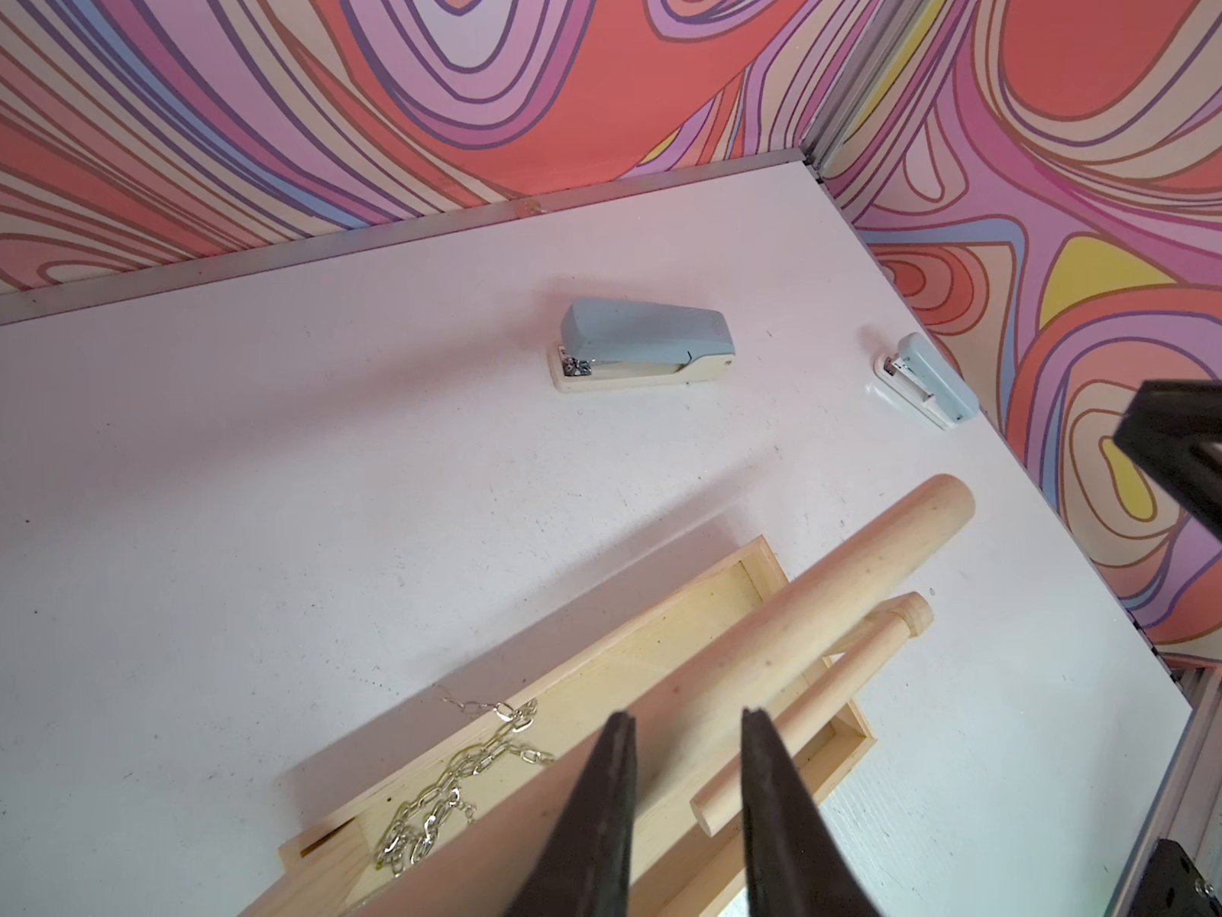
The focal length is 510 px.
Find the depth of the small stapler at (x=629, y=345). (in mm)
About 377 millimetres from the camera.
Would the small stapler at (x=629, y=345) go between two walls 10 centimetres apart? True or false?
true
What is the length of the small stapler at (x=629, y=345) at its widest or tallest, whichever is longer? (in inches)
Roughly 5.5 inches.
